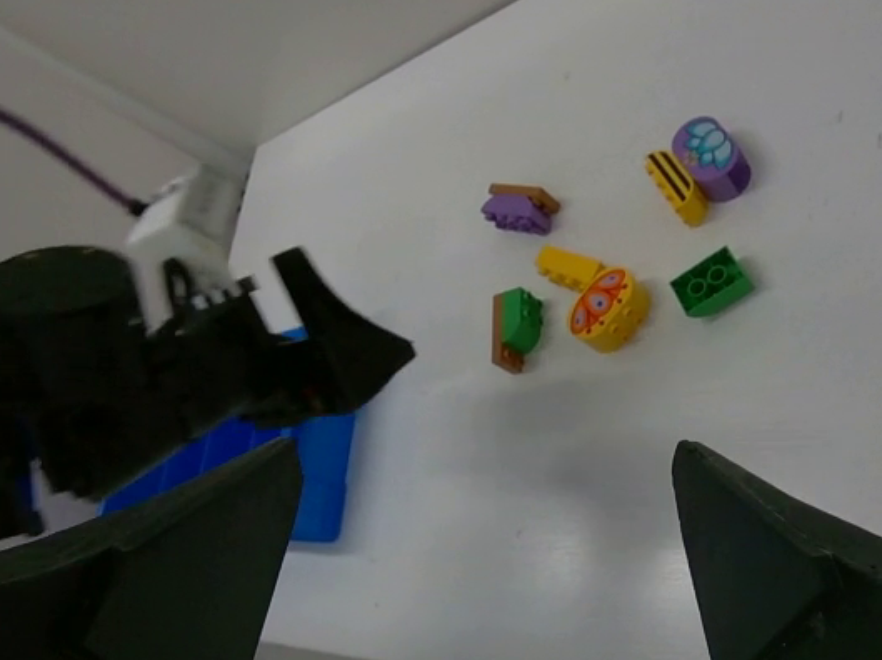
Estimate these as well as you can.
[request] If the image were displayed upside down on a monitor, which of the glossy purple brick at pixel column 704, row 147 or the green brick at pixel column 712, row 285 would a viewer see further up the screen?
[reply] the green brick
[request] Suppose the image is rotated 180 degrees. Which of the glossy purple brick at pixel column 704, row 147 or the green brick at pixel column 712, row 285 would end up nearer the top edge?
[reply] the green brick
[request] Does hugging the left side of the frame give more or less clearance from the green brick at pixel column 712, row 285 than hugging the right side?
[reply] more
